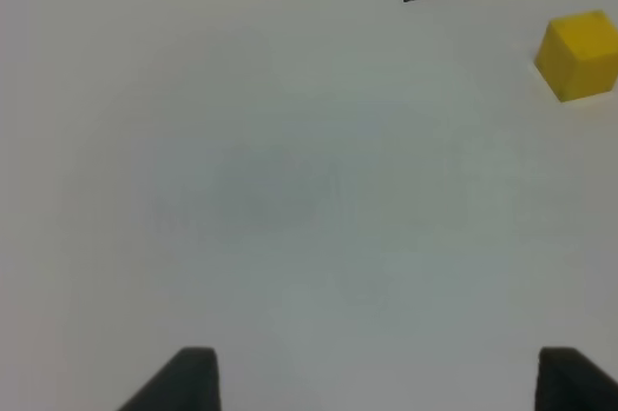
> Which direction, left or right, aligns the end effector with the yellow cube at <584, 52>? Reply in plain English.
Right, no doubt.
> Teleop check — nudging the hand 60 centimeters forward, would it still be short of the yellow cube at <584, 52>? True or false?
False
